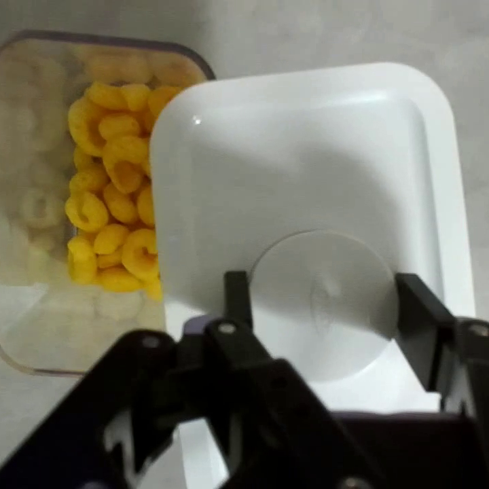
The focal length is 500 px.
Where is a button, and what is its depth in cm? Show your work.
Position in the image: (324, 310)
Opposite edges: (313, 231), (335, 382)
Size in the image = sqrt((335 - 313)^2 + (382 - 231)^2) = 153 px
True size: about 5.1 cm
Distance from the camera = focal length * true size / size in the image = 500 * 5.1 / 153 = 16.7 cm
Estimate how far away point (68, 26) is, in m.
0.35
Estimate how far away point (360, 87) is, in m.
0.17
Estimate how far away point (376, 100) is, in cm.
17.3
